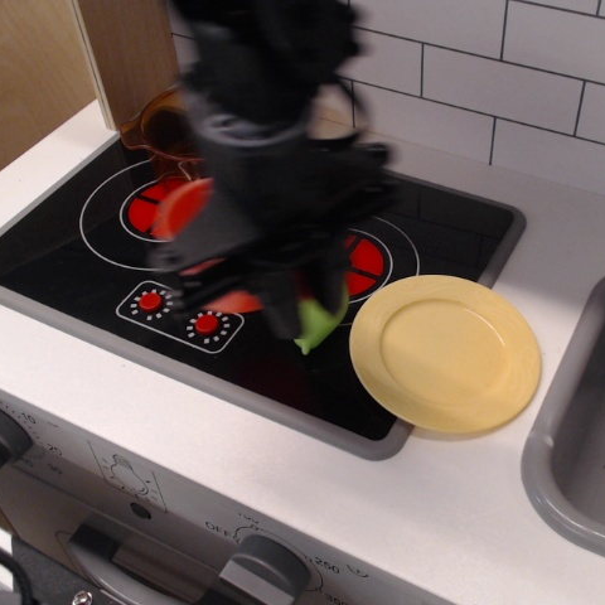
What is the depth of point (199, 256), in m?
0.271
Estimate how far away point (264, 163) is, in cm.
25.5
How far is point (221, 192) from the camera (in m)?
0.290
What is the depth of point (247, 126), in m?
0.242
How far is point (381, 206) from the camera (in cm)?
31.6
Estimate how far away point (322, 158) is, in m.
0.299
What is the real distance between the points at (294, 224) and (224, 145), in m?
0.046
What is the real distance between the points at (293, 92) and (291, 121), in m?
0.009
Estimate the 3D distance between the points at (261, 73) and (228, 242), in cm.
6.9
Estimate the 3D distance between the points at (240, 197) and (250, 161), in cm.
2.2
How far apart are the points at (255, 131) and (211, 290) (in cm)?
7.4
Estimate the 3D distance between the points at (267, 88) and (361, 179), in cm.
7.1
